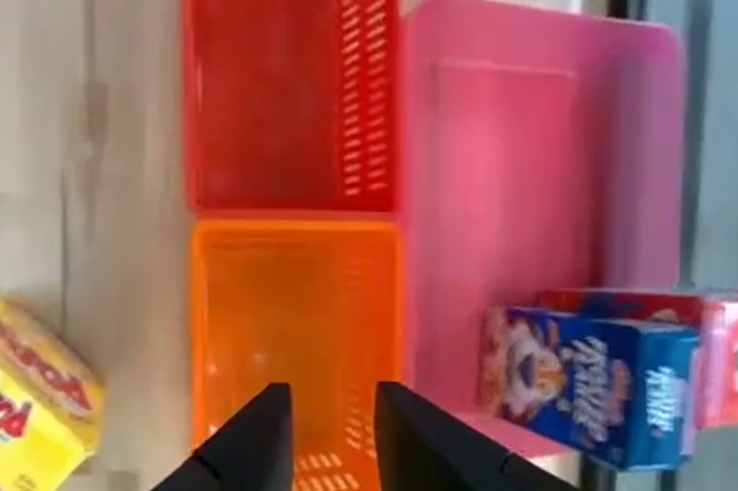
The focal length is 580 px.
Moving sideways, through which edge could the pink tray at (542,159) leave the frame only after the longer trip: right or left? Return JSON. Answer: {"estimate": "left"}
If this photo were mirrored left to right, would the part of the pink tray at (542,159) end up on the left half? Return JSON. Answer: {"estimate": "yes"}
